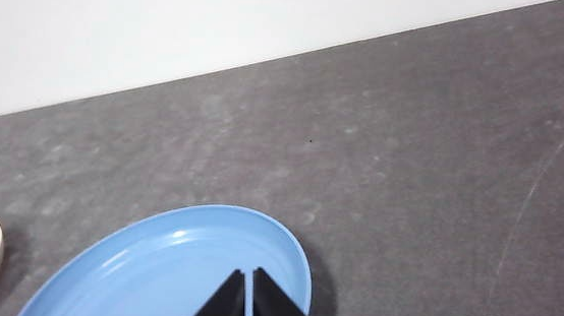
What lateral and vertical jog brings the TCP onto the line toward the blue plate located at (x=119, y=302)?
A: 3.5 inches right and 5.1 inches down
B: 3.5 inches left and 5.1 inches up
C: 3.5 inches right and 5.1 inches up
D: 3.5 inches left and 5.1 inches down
D
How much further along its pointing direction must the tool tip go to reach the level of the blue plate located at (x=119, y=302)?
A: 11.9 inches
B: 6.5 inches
B
